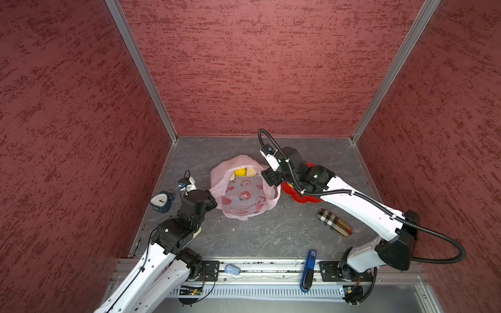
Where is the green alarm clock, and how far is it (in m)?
(161, 201), 0.899 m
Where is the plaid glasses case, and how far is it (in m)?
(341, 227), 0.842 m
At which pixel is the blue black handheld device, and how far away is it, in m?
(312, 254), 0.767 m
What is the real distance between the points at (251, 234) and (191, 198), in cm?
42.8
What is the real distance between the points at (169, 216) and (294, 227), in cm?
55.9
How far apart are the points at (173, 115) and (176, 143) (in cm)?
18.8
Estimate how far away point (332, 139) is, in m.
1.24
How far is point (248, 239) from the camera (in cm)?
83.6
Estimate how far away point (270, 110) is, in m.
1.11
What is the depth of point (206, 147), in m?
1.19
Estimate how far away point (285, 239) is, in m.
0.84
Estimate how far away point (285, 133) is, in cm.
125.7
